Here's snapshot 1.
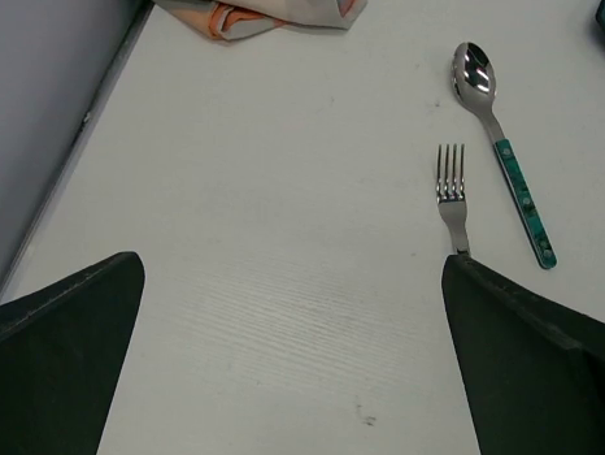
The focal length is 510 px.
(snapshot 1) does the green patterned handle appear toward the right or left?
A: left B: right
B: right
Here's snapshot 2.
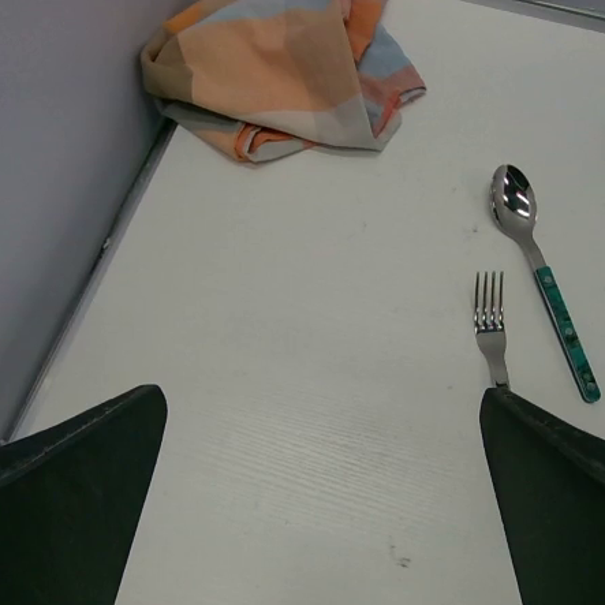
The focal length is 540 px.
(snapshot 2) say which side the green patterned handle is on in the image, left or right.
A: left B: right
B: right
